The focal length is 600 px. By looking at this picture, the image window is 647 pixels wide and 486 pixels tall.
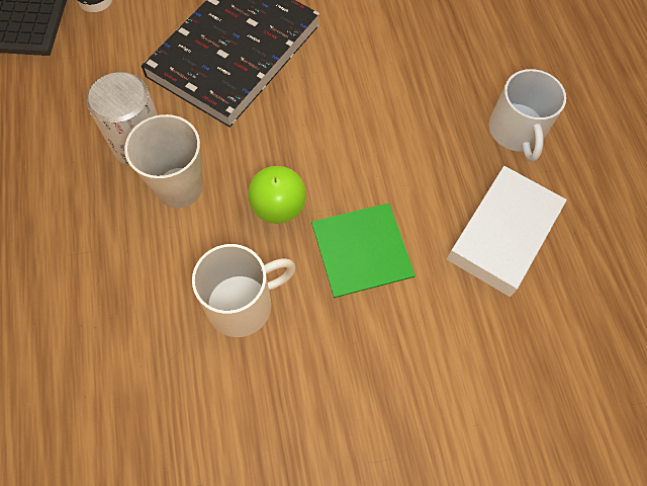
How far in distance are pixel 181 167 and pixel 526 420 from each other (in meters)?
0.533

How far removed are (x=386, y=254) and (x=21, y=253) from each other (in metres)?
0.460

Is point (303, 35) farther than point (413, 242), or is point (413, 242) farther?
point (303, 35)

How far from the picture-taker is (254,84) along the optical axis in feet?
2.742

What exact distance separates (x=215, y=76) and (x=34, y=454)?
52.5 centimetres

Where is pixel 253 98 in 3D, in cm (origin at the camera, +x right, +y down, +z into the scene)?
(-10.0, -20.5, 85.5)

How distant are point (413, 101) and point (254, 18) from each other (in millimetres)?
265

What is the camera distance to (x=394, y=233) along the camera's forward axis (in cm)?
77.3

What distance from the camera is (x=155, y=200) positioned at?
789mm

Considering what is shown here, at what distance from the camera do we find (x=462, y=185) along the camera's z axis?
0.808 metres

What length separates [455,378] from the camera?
0.706 meters

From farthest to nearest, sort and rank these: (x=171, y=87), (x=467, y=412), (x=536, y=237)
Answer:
(x=171, y=87)
(x=536, y=237)
(x=467, y=412)

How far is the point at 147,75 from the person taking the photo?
0.865m

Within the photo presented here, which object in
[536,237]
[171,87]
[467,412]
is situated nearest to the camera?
[467,412]

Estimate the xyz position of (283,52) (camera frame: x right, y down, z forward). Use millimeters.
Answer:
(-57, -272, 859)

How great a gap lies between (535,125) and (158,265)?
512 millimetres

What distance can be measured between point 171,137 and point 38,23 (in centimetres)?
32.5

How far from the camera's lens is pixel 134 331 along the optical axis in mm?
720

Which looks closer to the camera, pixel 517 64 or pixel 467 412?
pixel 467 412

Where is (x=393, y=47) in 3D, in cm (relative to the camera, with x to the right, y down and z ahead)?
(10.5, -29.3, 90.0)

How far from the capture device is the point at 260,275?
70.5 cm

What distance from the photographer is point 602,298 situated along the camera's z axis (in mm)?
749
